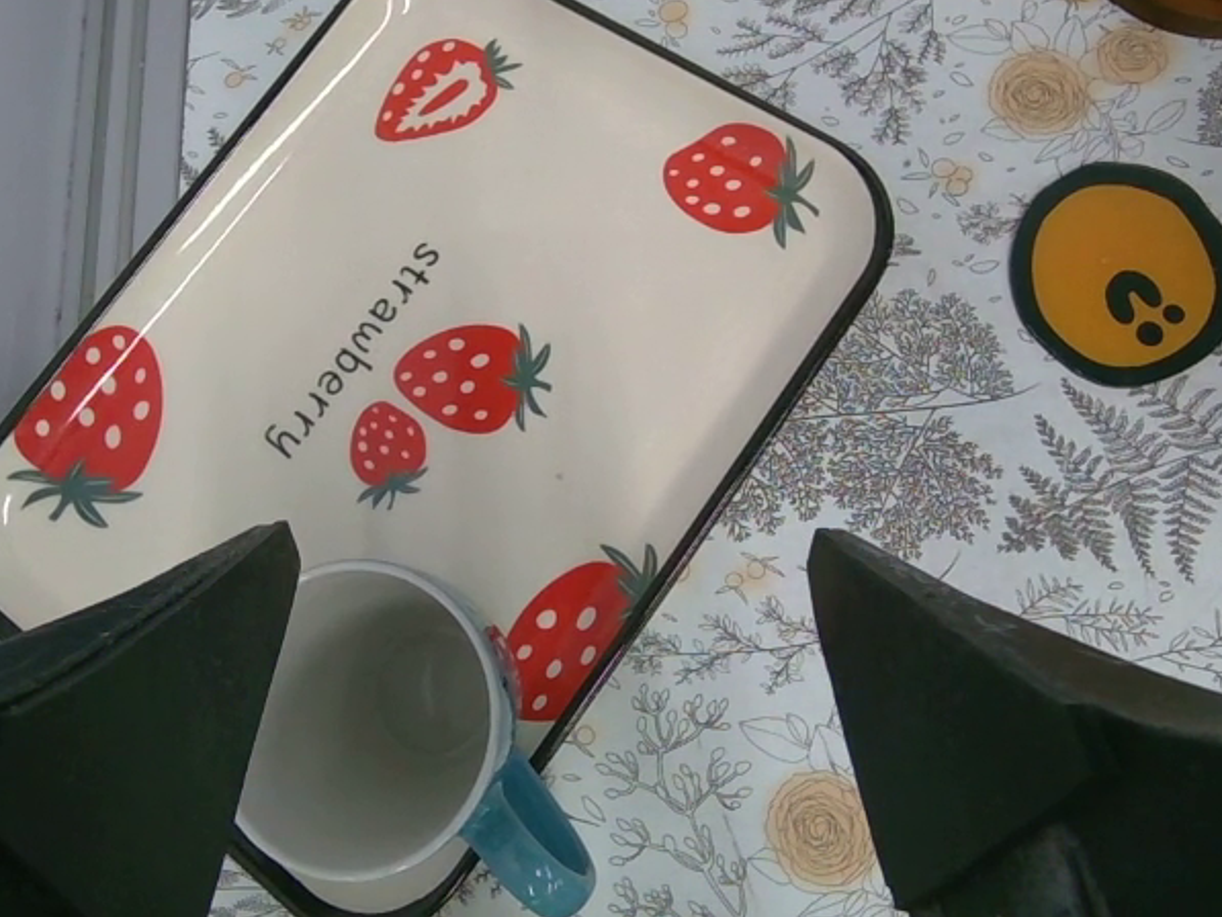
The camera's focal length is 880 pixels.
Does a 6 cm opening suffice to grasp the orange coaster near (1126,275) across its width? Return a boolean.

False

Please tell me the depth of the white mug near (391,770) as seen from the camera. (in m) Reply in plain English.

From the viewpoint of this photo, the white mug near (391,770) is 0.291 m away.

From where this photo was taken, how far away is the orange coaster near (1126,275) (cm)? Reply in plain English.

From where the picture was taken, the orange coaster near (1126,275) is about 33.7 cm away.

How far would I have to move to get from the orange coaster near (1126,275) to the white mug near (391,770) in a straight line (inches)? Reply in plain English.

Between the orange coaster near (1126,275) and the white mug near (391,770), the distance is 12.9 in.

